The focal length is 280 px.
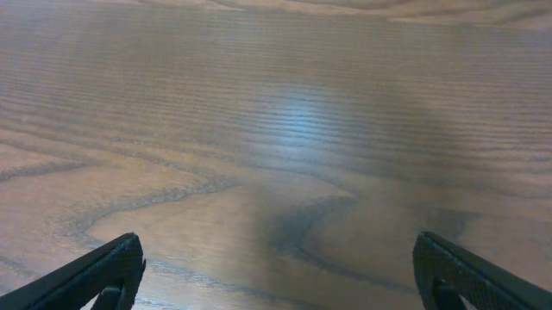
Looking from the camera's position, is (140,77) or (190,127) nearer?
(190,127)

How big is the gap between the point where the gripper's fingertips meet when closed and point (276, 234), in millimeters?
86

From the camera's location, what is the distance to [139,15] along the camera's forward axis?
0.278 m

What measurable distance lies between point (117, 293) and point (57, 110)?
209mm

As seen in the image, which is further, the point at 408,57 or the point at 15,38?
the point at 15,38

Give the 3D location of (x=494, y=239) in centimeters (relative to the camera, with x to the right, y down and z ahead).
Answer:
(13.7, 5.4, 17.2)

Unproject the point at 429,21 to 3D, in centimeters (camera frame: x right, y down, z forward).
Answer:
(14.6, -12.4, 26.0)

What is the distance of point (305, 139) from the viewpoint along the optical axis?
20.9 centimetres

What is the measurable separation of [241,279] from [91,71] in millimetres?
221

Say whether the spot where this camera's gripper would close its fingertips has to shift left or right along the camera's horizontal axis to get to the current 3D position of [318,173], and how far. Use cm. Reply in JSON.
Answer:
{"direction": "right", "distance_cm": 3.2}

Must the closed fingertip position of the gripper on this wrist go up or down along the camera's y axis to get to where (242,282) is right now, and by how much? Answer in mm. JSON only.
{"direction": "down", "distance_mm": 42}

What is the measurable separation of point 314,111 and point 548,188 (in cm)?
16.6

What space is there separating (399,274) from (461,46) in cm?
20.4

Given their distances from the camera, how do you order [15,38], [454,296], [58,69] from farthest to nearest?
1. [15,38]
2. [58,69]
3. [454,296]

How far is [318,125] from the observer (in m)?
0.214

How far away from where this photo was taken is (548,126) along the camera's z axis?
20.6 cm

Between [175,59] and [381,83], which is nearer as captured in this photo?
[381,83]

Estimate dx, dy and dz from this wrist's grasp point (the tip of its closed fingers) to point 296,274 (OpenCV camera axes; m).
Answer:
(0.014, 0.038, 0.073)

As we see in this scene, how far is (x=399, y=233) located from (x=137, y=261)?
15.1 cm

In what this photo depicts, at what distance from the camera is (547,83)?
22.3 centimetres

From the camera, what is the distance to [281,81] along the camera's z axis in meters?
0.234

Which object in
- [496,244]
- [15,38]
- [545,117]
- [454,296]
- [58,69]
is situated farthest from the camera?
[15,38]

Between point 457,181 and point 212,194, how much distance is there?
0.551ft

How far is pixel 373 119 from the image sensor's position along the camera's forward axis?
0.214 m

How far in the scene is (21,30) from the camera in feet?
0.900

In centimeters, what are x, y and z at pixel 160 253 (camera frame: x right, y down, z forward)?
(-7.1, 6.3, 17.6)

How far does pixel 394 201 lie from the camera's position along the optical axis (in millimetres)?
185
